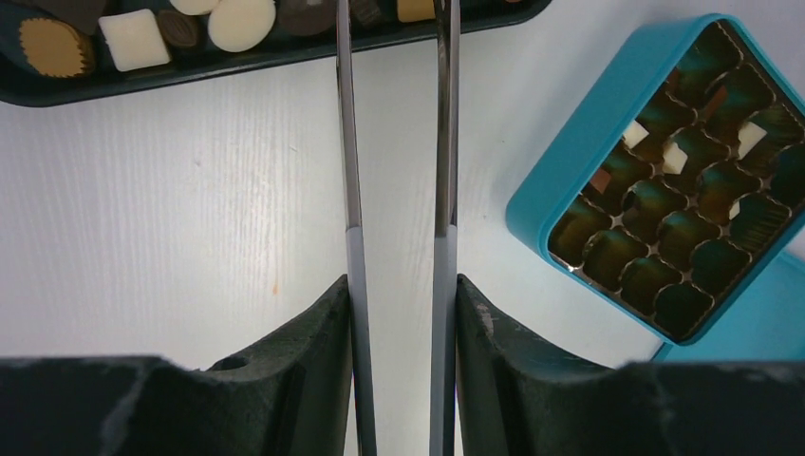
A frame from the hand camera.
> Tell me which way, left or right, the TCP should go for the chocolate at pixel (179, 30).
Pretty sure it's left.
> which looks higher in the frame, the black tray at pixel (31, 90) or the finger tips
In the frame, the black tray at pixel (31, 90) appears higher than the finger tips.
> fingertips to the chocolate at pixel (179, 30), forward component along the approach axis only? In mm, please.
147 millimeters ahead.
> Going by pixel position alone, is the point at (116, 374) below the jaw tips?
Yes.
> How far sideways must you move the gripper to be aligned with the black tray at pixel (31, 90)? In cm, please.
Estimate: 19.9 centimeters left.
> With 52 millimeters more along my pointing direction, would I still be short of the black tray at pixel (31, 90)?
yes
